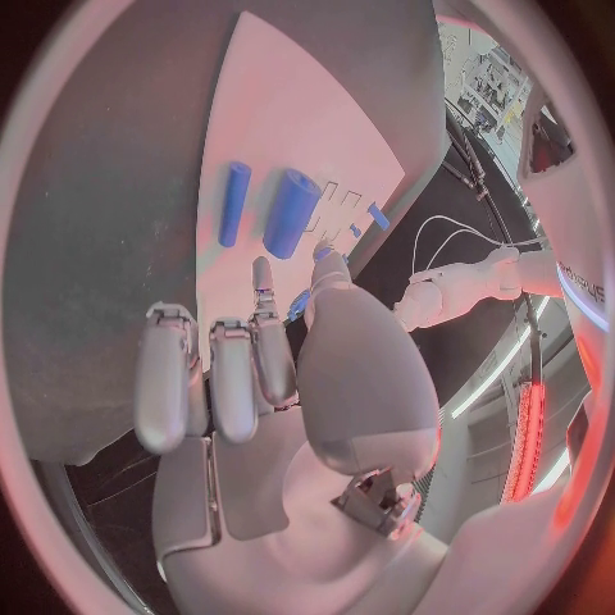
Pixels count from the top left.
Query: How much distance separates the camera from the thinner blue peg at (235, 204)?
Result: 3.9 in
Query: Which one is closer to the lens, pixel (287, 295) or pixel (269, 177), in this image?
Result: Pixel (269, 177)
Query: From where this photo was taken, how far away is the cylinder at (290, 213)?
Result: 5.1 in
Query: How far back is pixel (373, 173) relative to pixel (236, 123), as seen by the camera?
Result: 5.7 in
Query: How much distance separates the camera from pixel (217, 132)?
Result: 2.8 in
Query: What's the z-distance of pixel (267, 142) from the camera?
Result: 3.8 in
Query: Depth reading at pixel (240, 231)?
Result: 5.6 in
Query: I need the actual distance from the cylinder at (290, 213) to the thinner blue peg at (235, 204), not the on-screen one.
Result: 1.8 in
